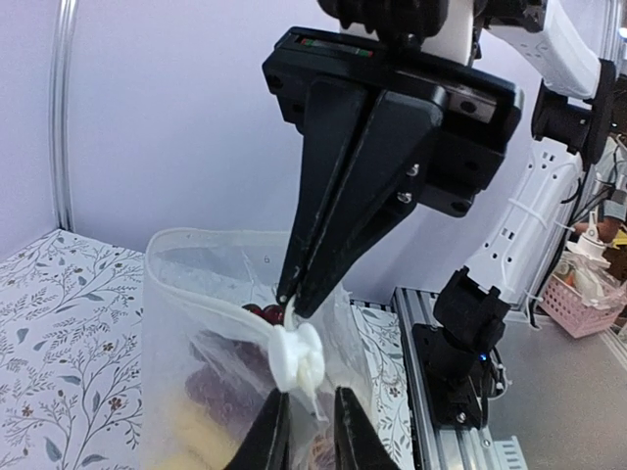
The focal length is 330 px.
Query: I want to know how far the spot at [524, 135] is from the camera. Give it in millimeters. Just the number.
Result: 490
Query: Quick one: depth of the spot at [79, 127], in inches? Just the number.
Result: 21.5
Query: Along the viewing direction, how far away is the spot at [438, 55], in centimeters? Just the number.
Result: 11.5
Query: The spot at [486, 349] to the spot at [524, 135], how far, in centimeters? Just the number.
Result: 38.5
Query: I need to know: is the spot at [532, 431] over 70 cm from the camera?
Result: no
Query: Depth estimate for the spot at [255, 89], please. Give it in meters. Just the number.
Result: 0.502
